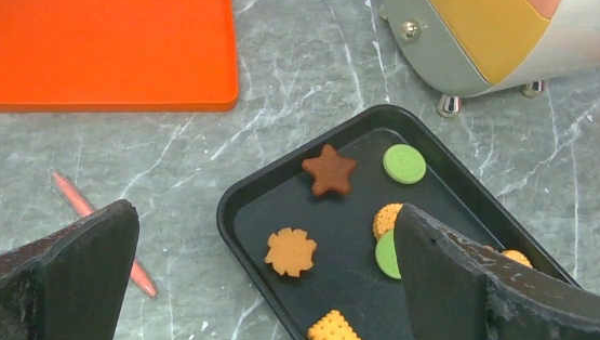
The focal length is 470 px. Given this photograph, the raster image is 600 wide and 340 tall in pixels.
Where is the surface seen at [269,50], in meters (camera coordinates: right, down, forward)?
(-0.035, -0.137, 0.531)

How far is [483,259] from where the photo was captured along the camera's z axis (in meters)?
0.10

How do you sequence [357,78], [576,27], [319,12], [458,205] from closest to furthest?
1. [576,27]
2. [458,205]
3. [357,78]
4. [319,12]

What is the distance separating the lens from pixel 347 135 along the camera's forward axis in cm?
47.6

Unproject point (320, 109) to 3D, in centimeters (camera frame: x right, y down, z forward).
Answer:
(2.2, -6.5, 50.3)

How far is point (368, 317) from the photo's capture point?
40.2 cm

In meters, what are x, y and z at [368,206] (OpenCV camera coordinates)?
(0.066, 0.035, 0.455)

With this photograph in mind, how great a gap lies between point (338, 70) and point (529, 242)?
0.26 meters

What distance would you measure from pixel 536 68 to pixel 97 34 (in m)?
0.45

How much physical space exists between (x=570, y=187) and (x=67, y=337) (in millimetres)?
538

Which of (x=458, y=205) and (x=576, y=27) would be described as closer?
(x=576, y=27)

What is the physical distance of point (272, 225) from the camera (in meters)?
0.43

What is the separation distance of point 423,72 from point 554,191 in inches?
7.43

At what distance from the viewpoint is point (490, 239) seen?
0.46 m

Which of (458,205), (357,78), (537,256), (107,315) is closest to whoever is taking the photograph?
(107,315)

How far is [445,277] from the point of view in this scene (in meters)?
0.10

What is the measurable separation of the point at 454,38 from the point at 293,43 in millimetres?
182

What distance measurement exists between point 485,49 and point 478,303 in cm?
39.1

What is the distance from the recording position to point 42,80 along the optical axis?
0.45 meters

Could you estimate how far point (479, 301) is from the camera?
8.6 cm

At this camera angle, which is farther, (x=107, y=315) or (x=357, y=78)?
(x=357, y=78)

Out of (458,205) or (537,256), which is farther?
(458,205)

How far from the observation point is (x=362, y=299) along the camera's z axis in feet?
1.34
